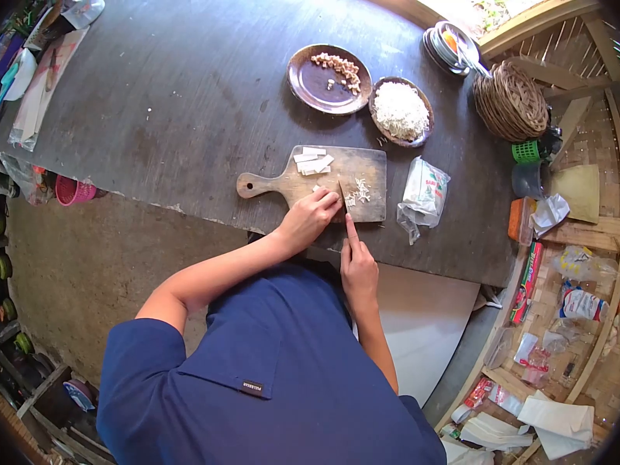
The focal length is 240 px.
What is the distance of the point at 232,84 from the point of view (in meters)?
0.43

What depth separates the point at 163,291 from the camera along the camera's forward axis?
0.34 meters

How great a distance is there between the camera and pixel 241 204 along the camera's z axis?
1.542 ft

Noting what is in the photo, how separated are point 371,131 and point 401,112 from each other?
87 millimetres

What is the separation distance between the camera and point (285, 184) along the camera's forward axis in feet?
1.54

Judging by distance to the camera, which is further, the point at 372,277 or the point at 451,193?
the point at 451,193

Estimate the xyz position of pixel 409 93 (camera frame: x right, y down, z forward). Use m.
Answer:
(0.251, -0.345, 0.484)

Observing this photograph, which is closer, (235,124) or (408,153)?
(235,124)

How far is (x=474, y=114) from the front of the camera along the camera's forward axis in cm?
57.2

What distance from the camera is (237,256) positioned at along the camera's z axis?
1.344 ft

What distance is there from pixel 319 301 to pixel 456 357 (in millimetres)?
864

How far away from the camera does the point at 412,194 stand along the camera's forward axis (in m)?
0.52

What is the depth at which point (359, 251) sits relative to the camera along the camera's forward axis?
45.1cm

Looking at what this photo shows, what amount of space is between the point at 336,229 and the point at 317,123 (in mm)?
238

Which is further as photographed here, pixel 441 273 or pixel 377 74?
pixel 441 273

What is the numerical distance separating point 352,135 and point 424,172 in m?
0.19

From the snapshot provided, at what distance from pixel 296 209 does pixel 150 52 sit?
56.3 cm

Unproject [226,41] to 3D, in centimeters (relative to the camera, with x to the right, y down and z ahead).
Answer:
(-19.9, -45.3, 40.5)

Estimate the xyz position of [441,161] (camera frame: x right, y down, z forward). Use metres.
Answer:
(0.357, -0.188, 0.554)

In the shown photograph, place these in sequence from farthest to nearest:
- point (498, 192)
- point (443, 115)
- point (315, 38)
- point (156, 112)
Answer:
point (498, 192), point (443, 115), point (315, 38), point (156, 112)

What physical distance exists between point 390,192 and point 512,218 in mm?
564

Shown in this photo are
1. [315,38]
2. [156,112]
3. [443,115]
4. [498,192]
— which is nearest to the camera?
[156,112]

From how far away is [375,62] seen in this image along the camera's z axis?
485mm
